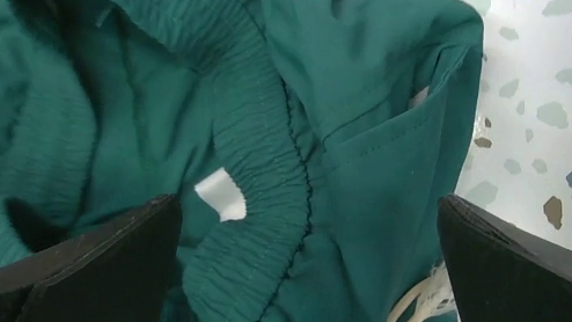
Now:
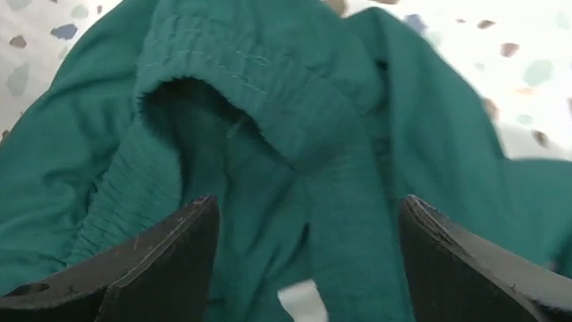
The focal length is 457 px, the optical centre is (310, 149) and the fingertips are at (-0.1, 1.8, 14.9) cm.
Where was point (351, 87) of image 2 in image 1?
out of view
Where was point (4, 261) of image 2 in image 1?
out of view
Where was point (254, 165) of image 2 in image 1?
[158, 74]
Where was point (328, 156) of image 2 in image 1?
[222, 51]
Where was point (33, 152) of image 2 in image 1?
out of view
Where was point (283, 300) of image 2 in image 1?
[202, 193]
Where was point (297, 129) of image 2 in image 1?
[174, 18]
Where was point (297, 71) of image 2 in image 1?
out of view
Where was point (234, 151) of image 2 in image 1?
[138, 64]
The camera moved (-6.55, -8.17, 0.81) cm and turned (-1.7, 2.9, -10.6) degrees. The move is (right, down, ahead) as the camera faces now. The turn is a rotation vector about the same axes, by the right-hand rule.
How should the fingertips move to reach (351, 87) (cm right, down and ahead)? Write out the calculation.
Match in image 1: out of view, so can't triangulate
Estimated depth: about 24.2 cm
Right of the camera = (x - centre x) * depth / focal length = (351 - 310) * 24.2 / 457 = 2.2 cm
Down from the camera = (y - centre y) * depth / focal length = (87 - 149) * 24.2 / 457 = -3.3 cm
Offset = (right, down, depth) - fingertips = (2.2, -3.3, 24.2) - (-0.1, 1.8, 14.9) = (2.3, -5.1, 9.3) cm
Between the fingers? no
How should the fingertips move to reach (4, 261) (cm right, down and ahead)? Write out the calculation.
Match in image 1: out of view, so can't triangulate
Estimated depth: about 23.9 cm
Right of the camera: about -16.3 cm
Down from the camera: about 5.9 cm
Offset = (right, down, depth) - fingertips = (-16.3, 5.9, 23.9) - (-0.1, 1.8, 14.9) = (-16.2, 4.1, 9.0) cm
Between the fingers? no
